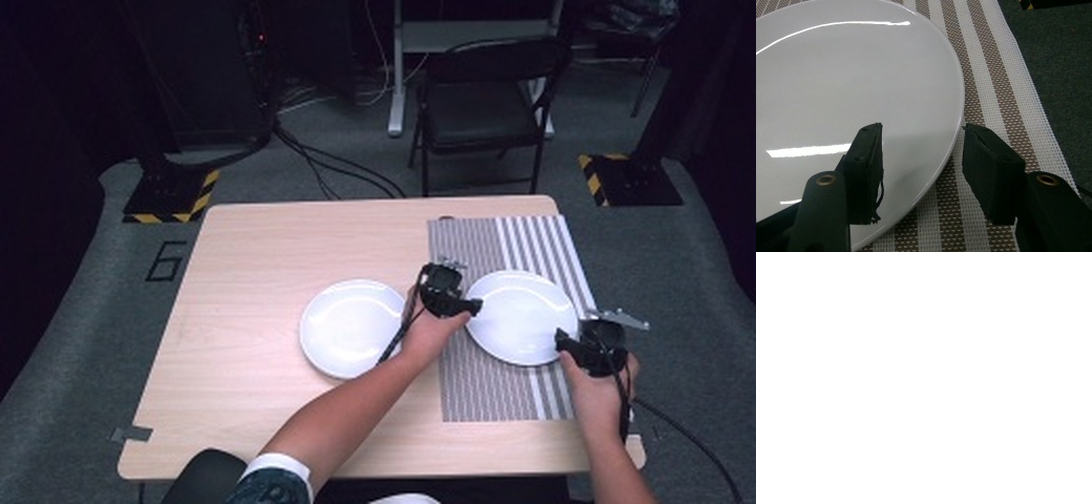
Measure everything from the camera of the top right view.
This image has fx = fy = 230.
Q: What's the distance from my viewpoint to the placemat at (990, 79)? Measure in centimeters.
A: 16.2 cm.
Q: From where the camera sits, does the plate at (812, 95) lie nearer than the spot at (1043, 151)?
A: No.
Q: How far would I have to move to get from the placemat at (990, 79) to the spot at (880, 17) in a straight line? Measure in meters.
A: 0.108 m.
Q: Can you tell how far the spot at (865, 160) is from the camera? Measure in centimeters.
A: 7.0 cm.
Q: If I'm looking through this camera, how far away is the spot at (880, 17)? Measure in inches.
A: 7.6 in.
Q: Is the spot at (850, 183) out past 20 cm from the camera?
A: No.
